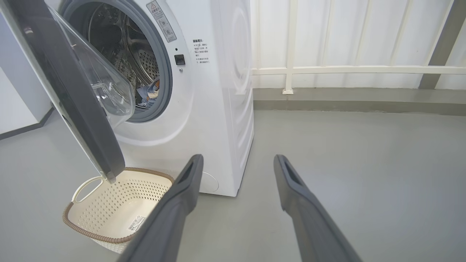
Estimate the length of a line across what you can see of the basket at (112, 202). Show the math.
Real size ≈ 22.7 cm
Edge pixels: (88, 236), (138, 168)
Size in the image = √((138 - 88)² + (236 - 168)²) = 84 px
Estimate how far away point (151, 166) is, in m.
0.58
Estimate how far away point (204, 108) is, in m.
0.42
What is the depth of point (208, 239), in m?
0.48
